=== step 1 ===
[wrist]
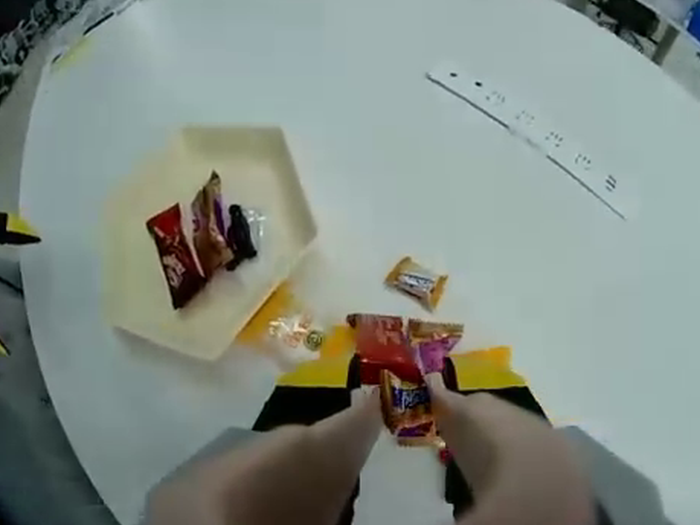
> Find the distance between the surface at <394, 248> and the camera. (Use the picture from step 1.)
25.1 cm.
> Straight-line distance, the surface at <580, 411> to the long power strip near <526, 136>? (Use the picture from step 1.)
27.9 cm.
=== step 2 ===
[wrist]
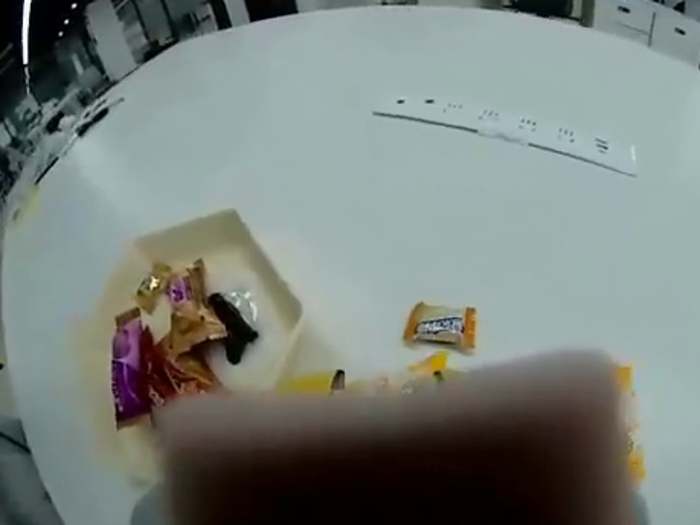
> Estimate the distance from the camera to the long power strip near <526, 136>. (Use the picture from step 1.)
29.8 cm.
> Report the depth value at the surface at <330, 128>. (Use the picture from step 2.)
33.5 cm.
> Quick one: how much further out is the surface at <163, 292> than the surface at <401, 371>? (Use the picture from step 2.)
6.0 cm.
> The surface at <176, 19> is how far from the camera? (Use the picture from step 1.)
46.9 cm.
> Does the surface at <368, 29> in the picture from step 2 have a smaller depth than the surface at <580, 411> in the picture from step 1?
No.
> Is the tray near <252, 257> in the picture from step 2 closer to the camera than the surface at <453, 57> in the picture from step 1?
Yes.
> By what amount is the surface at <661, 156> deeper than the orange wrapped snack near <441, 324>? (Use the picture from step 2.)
2.9 cm.
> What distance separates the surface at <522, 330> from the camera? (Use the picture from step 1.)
22.0 cm.
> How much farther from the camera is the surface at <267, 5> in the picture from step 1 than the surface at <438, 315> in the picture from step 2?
26.8 cm.
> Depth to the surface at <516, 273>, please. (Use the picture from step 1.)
23.8 cm.
